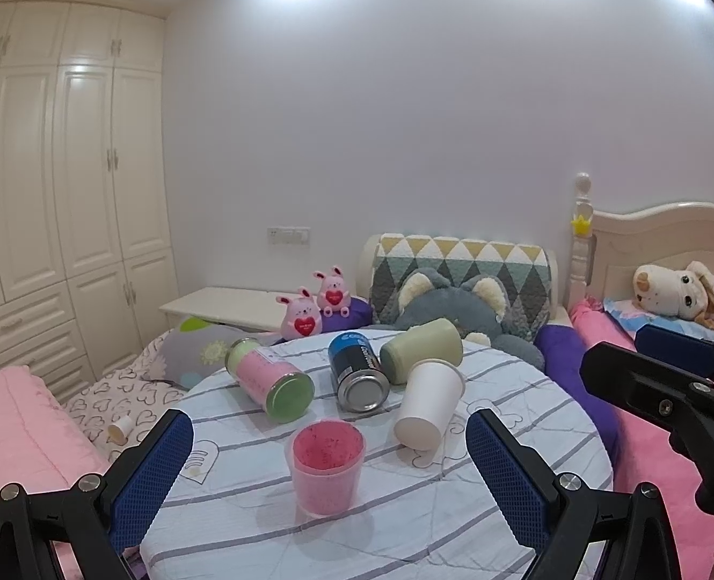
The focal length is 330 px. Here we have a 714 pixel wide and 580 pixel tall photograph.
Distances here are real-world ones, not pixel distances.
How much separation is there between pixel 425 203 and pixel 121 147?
1778 millimetres

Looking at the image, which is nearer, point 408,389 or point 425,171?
point 408,389

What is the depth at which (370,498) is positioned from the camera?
26.5cm

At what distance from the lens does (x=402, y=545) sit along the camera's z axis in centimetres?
21.1

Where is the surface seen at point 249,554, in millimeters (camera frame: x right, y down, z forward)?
(-83, 214, 194)

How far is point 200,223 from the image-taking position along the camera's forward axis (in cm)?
183.2

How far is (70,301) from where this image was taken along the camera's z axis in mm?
1298

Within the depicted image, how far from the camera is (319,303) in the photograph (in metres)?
1.13

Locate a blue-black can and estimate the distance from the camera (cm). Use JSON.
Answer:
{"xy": [355, 372], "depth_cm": 38.6}

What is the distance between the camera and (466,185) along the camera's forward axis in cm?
123.9

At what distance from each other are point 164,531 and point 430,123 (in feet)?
4.72

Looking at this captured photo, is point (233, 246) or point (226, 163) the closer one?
point (226, 163)

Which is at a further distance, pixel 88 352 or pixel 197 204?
pixel 197 204

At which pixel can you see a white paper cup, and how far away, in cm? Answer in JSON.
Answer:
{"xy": [429, 402], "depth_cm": 32.8}

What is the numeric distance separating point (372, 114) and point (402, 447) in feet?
4.39

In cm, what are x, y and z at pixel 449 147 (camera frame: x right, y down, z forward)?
(38.1, -57.8, 121.7)

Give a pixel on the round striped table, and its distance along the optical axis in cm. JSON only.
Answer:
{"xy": [335, 564], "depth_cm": 19.3}

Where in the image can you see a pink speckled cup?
(328,466)

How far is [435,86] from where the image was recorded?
3.778ft

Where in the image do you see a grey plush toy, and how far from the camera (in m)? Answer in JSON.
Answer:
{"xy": [453, 306], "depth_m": 1.027}

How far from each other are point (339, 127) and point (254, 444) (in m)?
1.37

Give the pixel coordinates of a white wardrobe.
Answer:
(29, 189)

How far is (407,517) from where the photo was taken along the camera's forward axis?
0.786 ft
